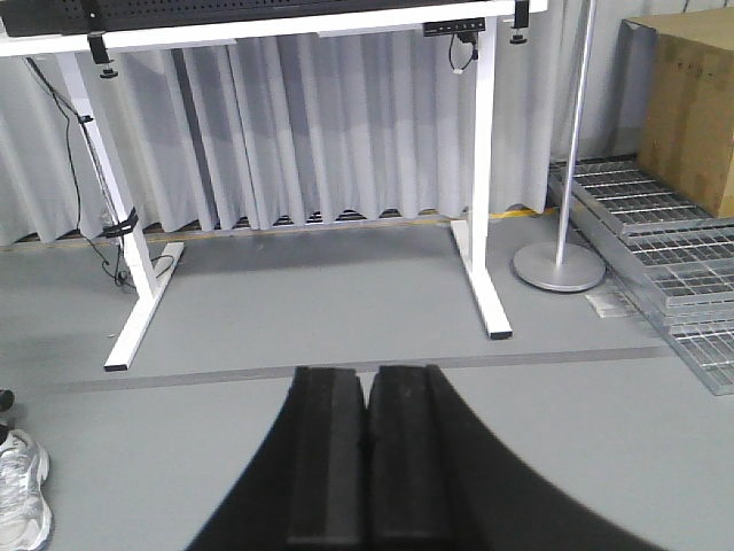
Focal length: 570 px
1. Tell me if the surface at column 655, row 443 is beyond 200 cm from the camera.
no
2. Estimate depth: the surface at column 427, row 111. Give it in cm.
200.5 cm
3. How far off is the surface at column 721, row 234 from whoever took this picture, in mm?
1637 mm
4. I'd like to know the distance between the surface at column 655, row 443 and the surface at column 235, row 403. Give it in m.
0.957 m
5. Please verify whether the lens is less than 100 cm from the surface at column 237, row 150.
no
